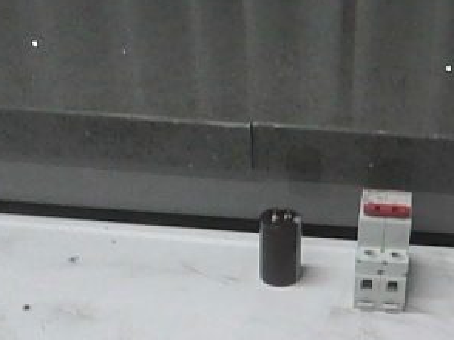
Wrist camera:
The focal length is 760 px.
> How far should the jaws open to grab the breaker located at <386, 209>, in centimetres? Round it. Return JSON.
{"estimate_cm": 3}
